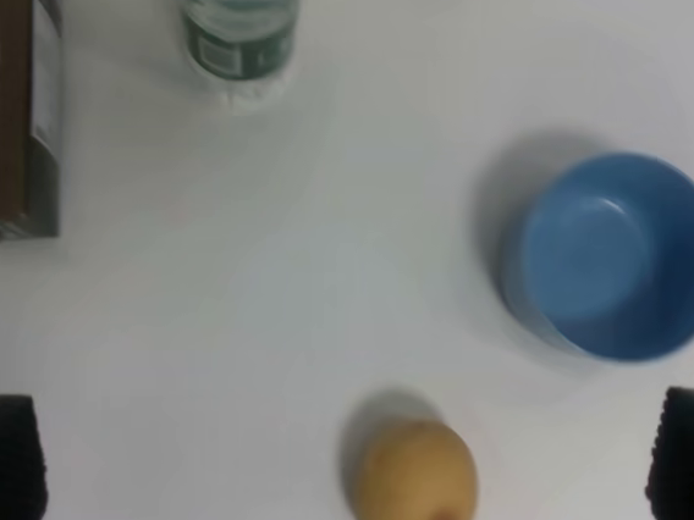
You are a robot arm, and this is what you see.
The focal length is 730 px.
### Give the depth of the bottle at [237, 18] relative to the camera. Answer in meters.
0.327 m

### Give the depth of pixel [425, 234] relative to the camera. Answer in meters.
0.421 m

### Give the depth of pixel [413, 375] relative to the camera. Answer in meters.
0.409 m

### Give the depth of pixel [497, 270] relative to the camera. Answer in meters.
0.423 m

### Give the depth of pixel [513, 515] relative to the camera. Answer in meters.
0.406 m

